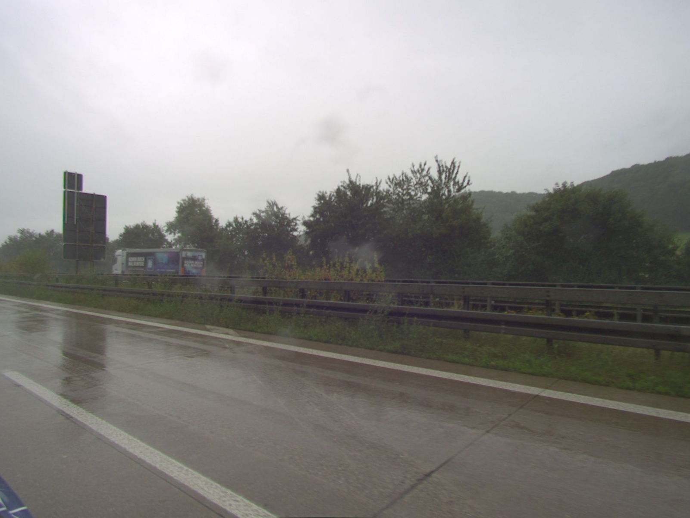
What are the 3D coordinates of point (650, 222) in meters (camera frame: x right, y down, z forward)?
(19.08, -2.22, 27.89)

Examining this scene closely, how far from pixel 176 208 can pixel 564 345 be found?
2410 inches

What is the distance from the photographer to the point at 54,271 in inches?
939

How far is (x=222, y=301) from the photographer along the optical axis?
1110 centimetres

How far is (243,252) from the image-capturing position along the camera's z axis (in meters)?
48.9

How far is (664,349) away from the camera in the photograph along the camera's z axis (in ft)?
18.1

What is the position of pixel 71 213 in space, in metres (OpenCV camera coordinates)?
(-13.39, -2.18, 20.45)

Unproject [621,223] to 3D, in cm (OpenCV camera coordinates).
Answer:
(1646, -206, 2648)

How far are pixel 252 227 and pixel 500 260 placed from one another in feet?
86.1

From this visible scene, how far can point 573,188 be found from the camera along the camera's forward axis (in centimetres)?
3034

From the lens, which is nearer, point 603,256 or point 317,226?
point 603,256

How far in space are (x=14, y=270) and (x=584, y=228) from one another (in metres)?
35.4

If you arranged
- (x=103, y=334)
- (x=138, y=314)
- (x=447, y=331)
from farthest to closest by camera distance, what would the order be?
(x=103, y=334) > (x=138, y=314) > (x=447, y=331)

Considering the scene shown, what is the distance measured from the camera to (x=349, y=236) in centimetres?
3793

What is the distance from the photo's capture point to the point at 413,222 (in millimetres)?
35451

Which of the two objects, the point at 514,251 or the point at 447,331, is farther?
the point at 514,251

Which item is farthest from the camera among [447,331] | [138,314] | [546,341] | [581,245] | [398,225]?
[398,225]

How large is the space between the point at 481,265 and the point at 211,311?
24738 millimetres

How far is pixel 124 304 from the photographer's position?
1419 centimetres

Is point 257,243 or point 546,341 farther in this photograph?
point 257,243

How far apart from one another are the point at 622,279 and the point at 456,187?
13.8 metres

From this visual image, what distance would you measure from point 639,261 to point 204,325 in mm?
26493

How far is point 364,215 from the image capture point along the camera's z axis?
36374 millimetres
